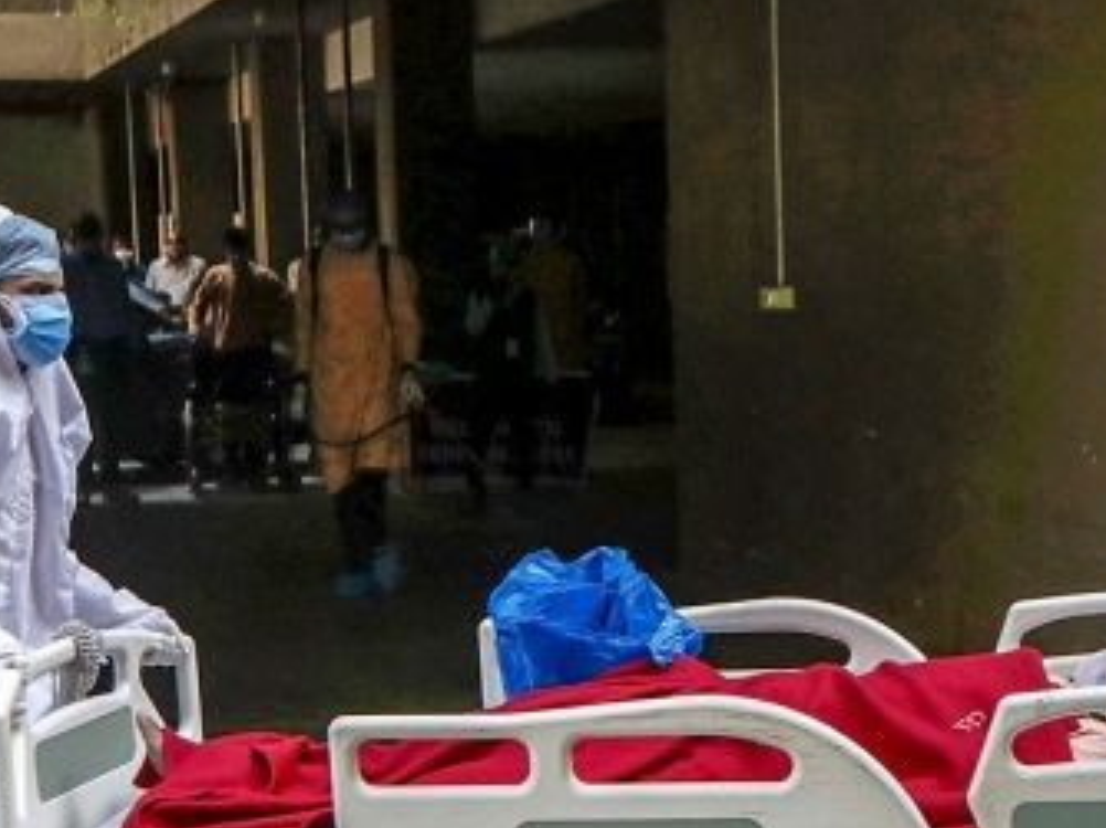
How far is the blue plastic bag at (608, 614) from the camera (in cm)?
472.7
